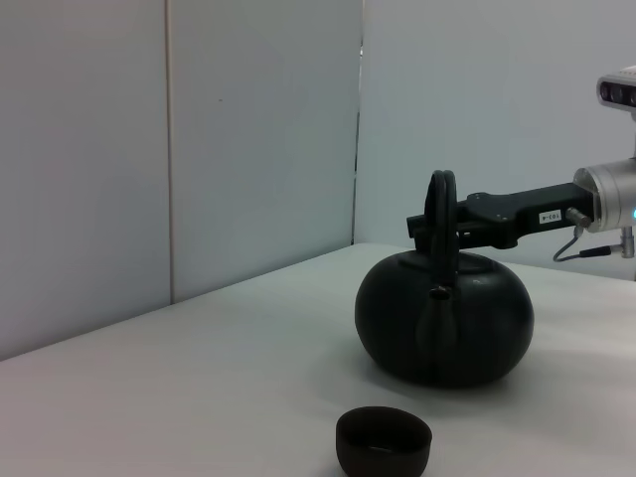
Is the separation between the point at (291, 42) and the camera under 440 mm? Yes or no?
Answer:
No
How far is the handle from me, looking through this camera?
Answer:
423 mm
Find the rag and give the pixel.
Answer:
I don't see the rag anywhere in the frame.
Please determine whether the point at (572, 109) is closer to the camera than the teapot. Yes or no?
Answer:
No
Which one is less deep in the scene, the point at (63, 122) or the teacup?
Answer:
The teacup
